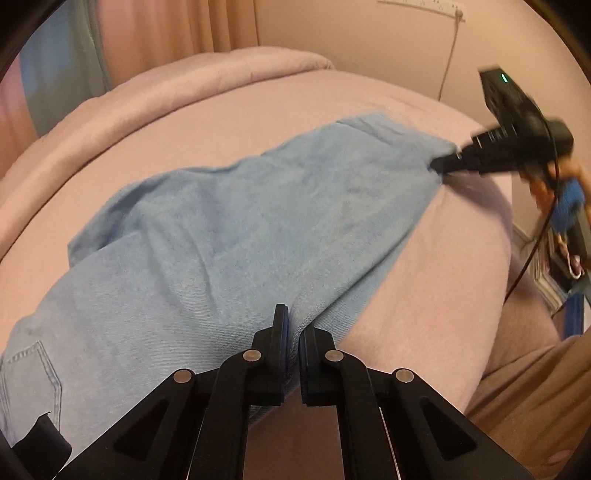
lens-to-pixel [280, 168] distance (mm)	227
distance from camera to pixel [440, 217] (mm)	193
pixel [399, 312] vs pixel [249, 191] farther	pixel [249, 191]
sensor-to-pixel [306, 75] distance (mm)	570
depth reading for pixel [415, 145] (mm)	269
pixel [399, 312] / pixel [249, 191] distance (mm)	163
